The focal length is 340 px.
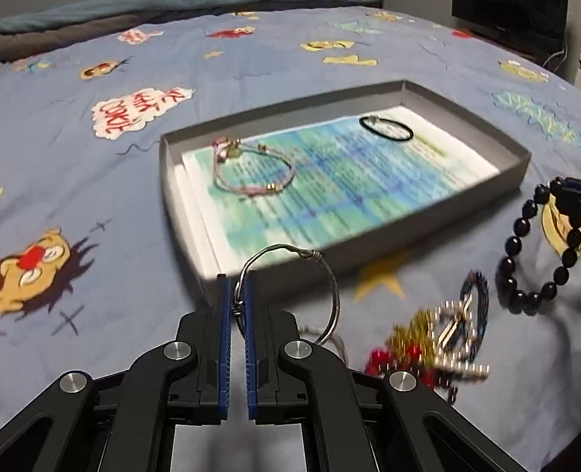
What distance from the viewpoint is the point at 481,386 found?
6.93 inches

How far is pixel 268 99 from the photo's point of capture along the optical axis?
407 mm

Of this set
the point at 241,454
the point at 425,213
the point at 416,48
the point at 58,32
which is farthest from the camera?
the point at 58,32

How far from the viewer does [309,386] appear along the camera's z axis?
0.072 meters

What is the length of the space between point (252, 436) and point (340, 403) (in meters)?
0.110

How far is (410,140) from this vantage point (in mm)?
324

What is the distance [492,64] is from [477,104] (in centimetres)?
31.8

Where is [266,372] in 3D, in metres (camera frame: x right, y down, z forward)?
(-0.005, 0.032, 0.076)

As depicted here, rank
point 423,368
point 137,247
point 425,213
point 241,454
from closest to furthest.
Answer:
point 241,454
point 423,368
point 425,213
point 137,247

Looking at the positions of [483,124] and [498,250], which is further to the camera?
[483,124]

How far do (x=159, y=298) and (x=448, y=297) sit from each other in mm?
188

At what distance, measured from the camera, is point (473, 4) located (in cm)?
126.4

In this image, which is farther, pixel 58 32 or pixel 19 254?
pixel 58 32

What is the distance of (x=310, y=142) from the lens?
32.7 cm

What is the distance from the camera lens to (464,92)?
1.448ft

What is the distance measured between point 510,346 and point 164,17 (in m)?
1.246

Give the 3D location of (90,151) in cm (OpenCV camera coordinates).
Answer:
(-22.1, -9.2, 31.9)

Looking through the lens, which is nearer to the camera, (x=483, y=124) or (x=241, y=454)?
(x=241, y=454)

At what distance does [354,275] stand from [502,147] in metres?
0.206

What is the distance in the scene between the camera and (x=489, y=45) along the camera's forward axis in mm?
747

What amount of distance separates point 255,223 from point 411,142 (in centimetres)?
19.0

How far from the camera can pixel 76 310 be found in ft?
0.563

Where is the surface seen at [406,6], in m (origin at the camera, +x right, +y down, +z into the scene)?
(0.877, -1.542, 1.860)
